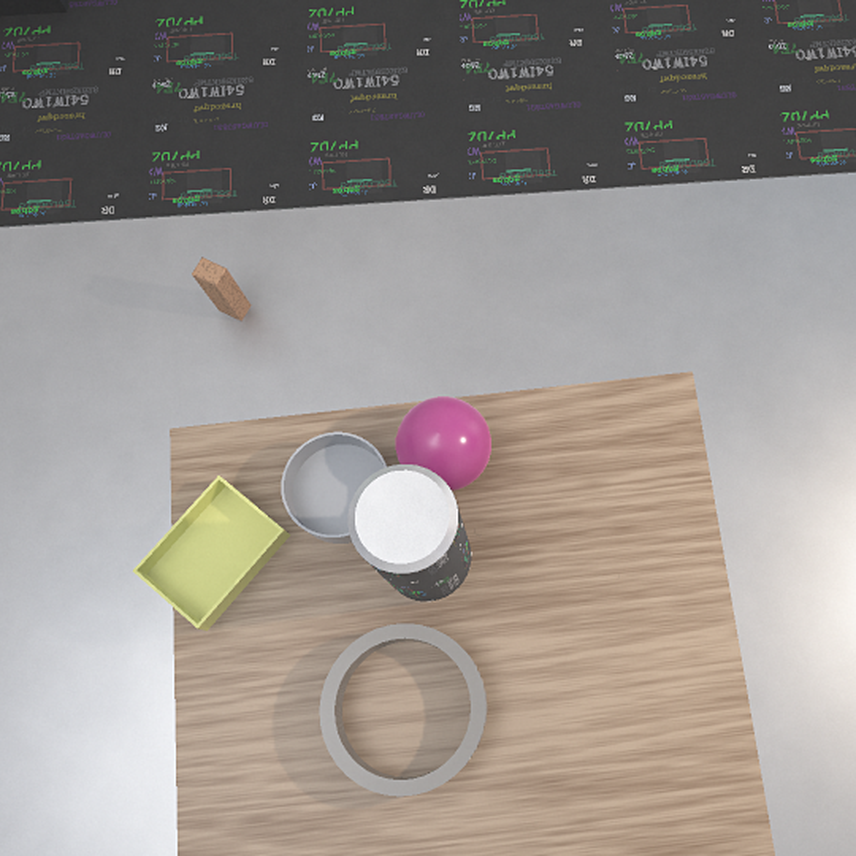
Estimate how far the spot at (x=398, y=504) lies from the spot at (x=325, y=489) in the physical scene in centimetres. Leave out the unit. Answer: 15
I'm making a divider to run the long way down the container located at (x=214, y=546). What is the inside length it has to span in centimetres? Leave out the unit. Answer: 7
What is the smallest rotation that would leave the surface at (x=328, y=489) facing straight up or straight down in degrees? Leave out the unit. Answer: 0
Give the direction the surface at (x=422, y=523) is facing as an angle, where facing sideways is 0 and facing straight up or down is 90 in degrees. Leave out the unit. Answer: 90
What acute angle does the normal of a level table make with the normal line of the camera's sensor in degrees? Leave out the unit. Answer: 17
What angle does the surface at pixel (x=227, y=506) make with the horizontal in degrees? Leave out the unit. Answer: 0
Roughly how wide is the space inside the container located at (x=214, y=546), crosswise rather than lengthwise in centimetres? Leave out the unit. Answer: 5
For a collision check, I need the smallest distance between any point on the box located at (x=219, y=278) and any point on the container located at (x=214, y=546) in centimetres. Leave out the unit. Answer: 11
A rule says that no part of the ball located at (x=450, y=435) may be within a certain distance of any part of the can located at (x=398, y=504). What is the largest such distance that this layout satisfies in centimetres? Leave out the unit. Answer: 1
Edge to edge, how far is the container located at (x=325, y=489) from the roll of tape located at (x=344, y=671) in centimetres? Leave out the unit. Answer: 6
